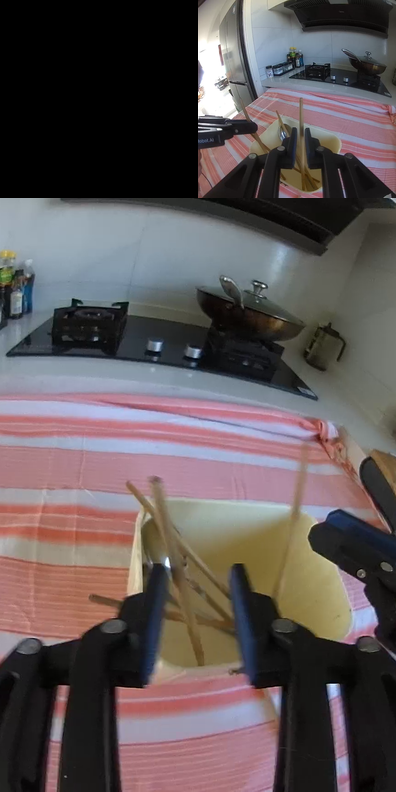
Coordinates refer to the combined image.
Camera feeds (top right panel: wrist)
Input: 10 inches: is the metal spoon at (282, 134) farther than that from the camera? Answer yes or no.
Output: no
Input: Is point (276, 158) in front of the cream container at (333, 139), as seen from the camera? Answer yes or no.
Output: yes
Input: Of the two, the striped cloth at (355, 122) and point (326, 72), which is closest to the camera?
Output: the striped cloth at (355, 122)
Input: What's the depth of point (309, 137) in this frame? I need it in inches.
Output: 3.8 inches
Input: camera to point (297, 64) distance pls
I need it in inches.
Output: 39.9 inches
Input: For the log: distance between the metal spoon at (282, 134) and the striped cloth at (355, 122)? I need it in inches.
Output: 11.7 inches
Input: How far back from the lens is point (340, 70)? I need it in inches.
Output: 31.7 inches
